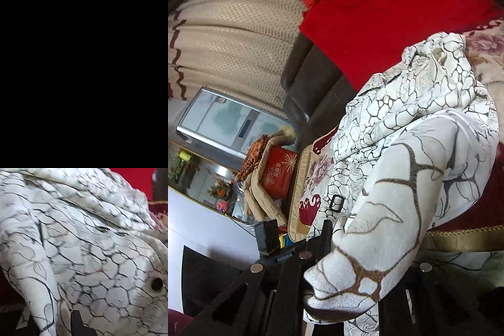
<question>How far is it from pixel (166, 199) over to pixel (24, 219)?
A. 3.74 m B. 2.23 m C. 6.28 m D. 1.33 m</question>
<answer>D.</answer>
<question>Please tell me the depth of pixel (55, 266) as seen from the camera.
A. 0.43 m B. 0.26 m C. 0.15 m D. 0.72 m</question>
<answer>C.</answer>
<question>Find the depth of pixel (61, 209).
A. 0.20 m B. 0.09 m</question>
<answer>A.</answer>
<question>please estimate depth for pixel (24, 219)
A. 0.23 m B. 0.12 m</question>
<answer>B.</answer>
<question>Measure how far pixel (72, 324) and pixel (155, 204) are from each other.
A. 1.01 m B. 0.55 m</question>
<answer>A.</answer>
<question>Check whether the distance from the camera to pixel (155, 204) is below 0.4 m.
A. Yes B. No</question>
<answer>B.</answer>
